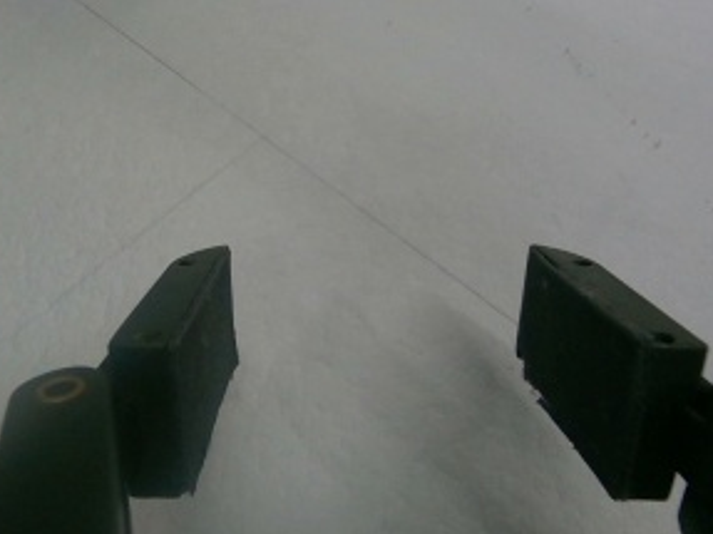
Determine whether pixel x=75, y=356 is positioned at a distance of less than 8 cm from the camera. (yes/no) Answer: no
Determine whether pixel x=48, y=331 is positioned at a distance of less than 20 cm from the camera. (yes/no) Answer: yes
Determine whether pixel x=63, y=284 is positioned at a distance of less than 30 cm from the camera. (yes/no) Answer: yes
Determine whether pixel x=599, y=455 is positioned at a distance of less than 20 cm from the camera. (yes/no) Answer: yes
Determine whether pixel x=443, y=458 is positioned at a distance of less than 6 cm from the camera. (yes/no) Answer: no
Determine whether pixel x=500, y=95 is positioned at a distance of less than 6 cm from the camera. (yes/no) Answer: no
